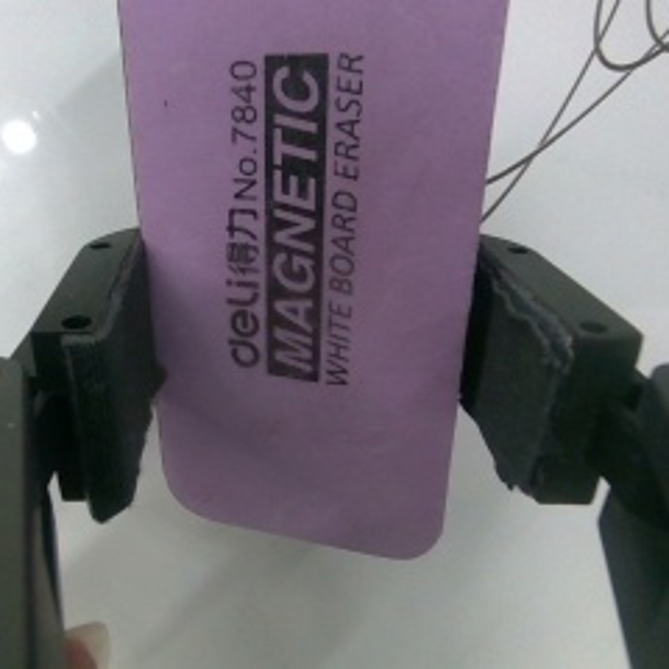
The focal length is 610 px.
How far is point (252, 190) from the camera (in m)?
0.093
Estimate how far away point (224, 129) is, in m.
0.091
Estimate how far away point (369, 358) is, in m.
0.100
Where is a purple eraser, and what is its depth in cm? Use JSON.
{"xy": [310, 104], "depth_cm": 8.6}
